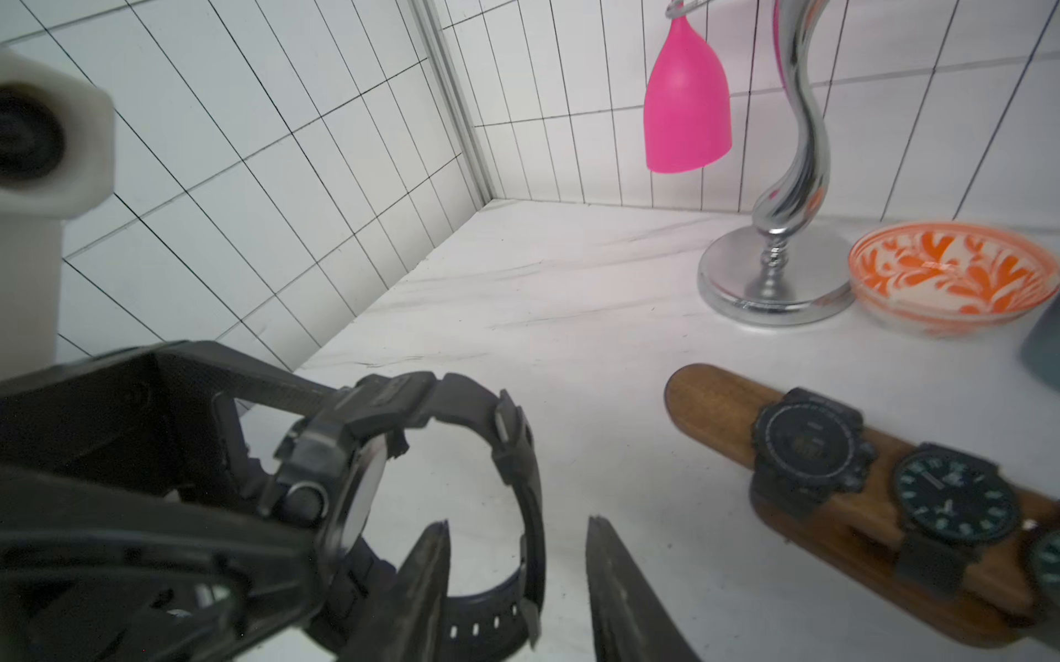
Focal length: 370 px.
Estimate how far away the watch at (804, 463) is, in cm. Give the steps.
Physical size ~ 6.5 cm
Edges: (783, 511), (833, 400)
Size in the image = sqrt((833 - 783)**2 + (511 - 400)**2) = 122 px
Distance from the camera = focal length * physical size / size in the image = 370 * 6.5 / 122 = 19.7 cm
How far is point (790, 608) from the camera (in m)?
0.232
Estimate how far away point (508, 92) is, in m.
0.678
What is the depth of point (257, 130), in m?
0.543
